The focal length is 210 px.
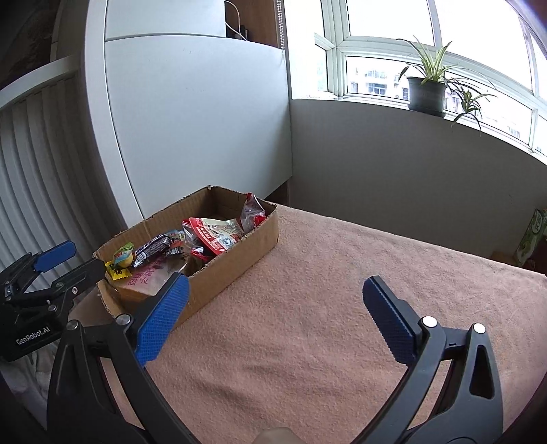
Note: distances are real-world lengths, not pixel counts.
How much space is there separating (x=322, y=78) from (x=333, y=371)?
4.574ft

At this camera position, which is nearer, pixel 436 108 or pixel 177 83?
pixel 177 83

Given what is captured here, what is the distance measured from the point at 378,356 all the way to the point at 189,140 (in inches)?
19.01

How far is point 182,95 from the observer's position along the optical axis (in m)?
0.35

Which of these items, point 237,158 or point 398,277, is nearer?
point 398,277

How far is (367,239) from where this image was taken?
0.31 m

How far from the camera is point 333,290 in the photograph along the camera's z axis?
0.24 m

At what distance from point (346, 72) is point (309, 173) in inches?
36.51

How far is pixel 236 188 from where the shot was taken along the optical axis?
58.1cm

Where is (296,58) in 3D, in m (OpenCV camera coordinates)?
(0.083, -0.610, 0.649)

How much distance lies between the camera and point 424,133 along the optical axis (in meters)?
0.52

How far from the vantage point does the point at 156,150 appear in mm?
337

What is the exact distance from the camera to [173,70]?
11.95 inches

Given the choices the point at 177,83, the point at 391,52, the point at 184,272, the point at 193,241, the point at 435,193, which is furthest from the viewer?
the point at 391,52

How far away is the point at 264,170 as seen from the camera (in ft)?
2.23

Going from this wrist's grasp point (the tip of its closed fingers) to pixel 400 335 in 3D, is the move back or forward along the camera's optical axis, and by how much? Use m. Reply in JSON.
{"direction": "back", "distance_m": 0.067}

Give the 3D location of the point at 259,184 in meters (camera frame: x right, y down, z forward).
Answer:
(-0.050, -0.101, 0.677)

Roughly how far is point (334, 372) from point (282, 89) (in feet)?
2.56

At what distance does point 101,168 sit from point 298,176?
72.1cm

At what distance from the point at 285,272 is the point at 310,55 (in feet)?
3.05

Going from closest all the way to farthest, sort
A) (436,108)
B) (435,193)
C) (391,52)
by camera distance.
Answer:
(436,108), (435,193), (391,52)

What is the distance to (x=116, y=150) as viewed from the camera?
0.26 m

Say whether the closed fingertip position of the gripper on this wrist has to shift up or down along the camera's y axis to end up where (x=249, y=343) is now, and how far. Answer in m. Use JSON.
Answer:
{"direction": "down", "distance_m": 0.098}

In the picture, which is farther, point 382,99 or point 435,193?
point 382,99

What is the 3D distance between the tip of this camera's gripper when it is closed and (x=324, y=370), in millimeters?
127

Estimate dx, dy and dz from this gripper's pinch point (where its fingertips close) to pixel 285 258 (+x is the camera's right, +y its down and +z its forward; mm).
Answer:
(15, 26, 170)

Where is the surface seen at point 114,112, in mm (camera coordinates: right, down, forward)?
(-261, -167, 236)
